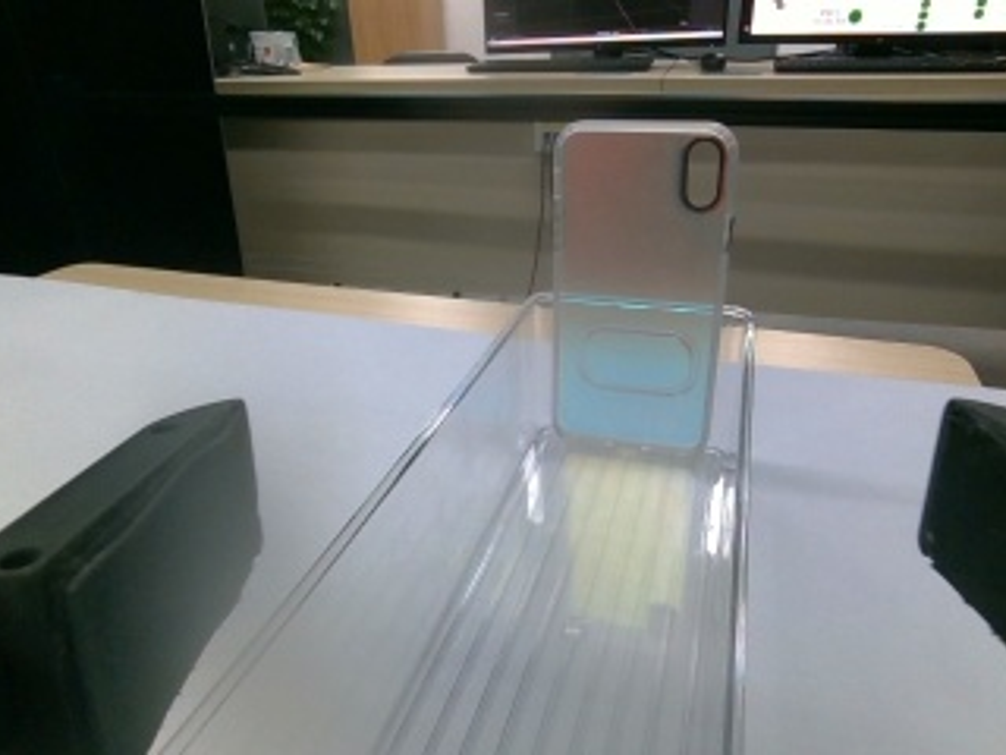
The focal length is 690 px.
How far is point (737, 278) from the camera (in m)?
1.506
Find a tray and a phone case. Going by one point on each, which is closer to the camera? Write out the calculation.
Tray: pixel (510, 621), depth ~ 23.9 cm
Phone case: pixel (642, 202), depth ~ 28.3 cm
Compare the depths: 23.9 < 28.3
Closer to the camera: tray
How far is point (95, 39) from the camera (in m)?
1.147
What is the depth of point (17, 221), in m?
1.151
